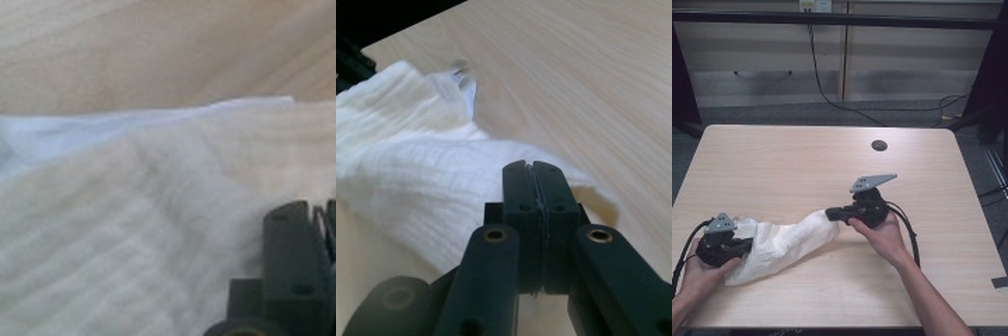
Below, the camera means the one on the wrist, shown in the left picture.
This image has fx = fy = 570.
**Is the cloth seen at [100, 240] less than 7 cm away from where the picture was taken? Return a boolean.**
false

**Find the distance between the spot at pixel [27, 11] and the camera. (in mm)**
Estimated at 157 mm.

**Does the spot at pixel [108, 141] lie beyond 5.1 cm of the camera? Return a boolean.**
true

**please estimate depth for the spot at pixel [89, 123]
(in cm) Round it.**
Depth: 12 cm.

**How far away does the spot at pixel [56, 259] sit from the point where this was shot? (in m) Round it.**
Looks like 0.10 m.

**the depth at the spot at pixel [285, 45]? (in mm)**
Around 151 mm.

